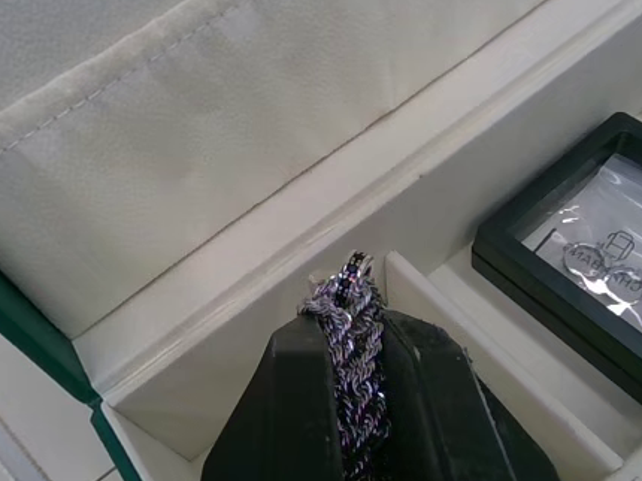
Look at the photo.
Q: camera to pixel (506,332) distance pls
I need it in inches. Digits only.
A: 7.3
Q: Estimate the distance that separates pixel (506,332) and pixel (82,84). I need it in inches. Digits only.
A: 5.5
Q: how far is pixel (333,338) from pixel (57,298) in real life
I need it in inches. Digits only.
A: 3.0
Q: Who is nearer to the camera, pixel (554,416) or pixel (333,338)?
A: pixel (333,338)
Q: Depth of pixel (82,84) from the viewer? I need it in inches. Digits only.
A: 4.6
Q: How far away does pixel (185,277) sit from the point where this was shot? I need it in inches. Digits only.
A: 5.9
